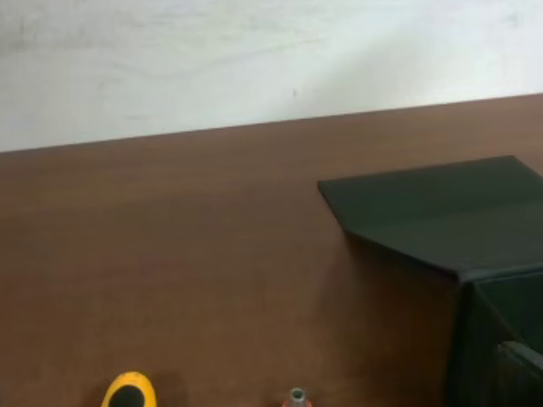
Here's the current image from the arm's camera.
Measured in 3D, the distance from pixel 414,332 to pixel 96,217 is 28.3 centimetres.
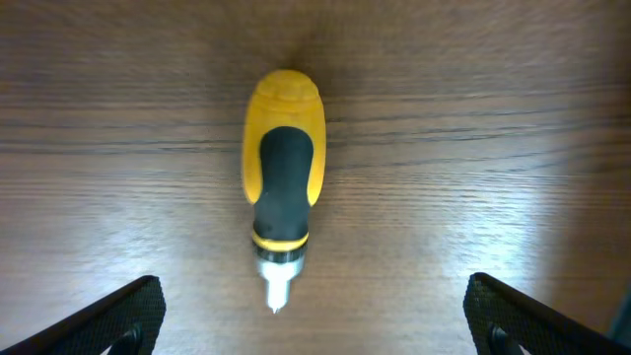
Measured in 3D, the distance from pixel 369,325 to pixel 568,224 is 11.5 centimetres.
